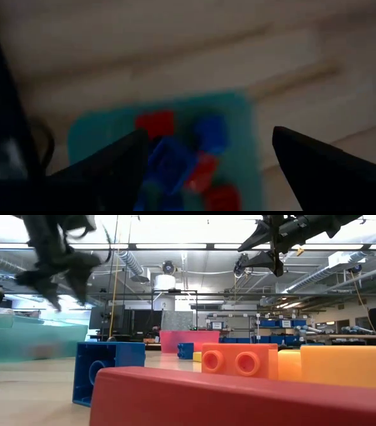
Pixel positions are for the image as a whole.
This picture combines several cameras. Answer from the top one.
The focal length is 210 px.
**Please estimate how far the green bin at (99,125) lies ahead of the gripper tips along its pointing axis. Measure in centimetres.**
8.0 centimetres along the approach axis.

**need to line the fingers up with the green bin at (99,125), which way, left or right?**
left

